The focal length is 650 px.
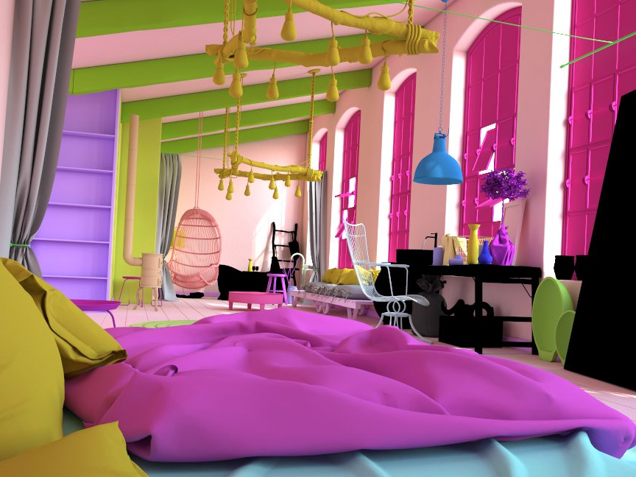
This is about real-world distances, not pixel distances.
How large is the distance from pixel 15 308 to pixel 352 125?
11.4 m

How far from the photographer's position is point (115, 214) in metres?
9.96

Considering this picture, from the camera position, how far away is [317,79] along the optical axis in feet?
35.4

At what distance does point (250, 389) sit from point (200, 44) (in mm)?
7034

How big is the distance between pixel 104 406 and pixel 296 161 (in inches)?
534

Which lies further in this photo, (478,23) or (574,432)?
(478,23)

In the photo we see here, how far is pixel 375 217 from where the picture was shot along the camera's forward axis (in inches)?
411

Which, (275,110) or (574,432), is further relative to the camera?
(275,110)

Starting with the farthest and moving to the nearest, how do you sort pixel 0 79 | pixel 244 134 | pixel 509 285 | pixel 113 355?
pixel 244 134
pixel 509 285
pixel 0 79
pixel 113 355

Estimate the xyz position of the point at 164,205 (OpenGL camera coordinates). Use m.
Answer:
(-2.88, 0.62, -12.31)

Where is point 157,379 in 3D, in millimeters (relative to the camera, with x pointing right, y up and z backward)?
(-362, -317, -1462)

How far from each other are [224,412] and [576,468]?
0.86 meters

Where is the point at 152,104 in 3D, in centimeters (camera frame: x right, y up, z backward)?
(-252, 203, -1005)

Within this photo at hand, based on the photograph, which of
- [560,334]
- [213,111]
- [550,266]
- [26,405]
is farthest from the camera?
[213,111]

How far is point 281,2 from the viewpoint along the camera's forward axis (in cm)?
646

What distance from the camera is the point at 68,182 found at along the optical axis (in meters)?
8.75

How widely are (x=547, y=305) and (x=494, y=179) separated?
50.9 inches

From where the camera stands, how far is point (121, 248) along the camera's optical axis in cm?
1078

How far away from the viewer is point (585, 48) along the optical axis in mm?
6063

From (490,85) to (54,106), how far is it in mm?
5116

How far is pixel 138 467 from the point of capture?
1.19 meters

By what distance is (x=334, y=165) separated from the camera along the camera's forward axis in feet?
42.3

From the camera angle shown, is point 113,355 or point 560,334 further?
point 560,334
